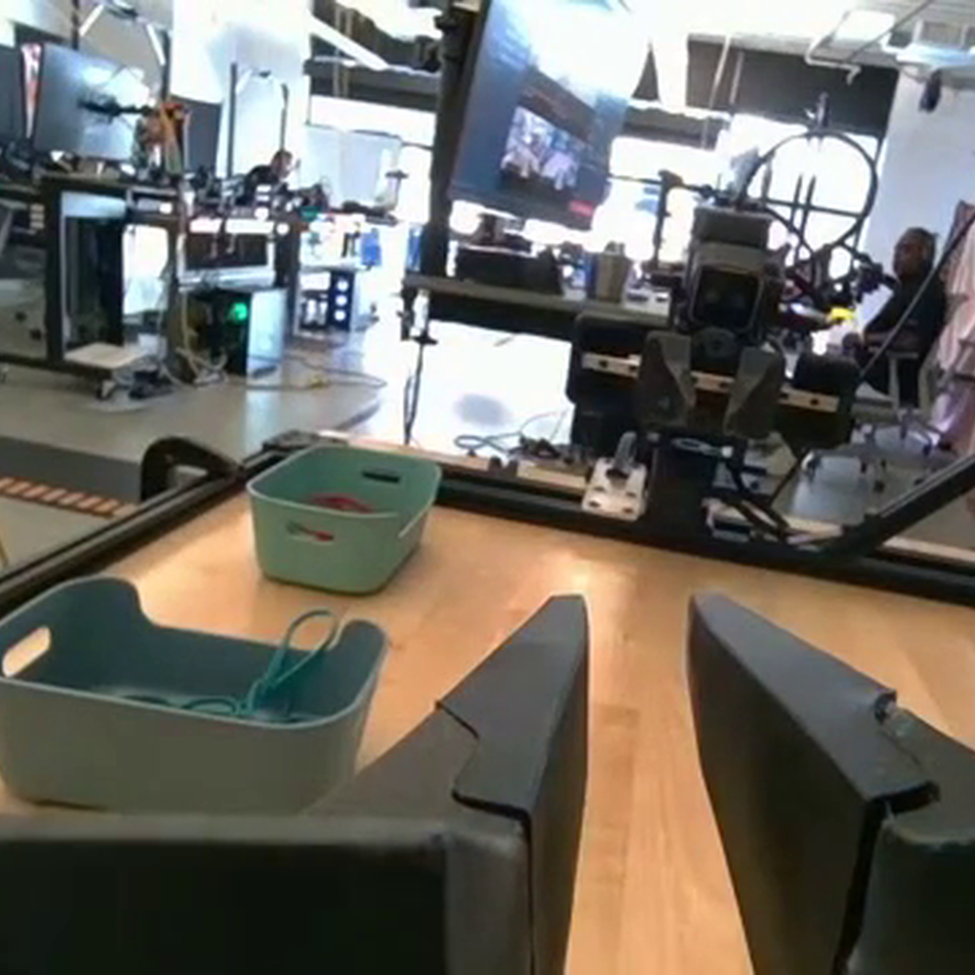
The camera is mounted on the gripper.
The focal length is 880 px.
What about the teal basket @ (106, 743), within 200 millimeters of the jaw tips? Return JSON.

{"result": false}

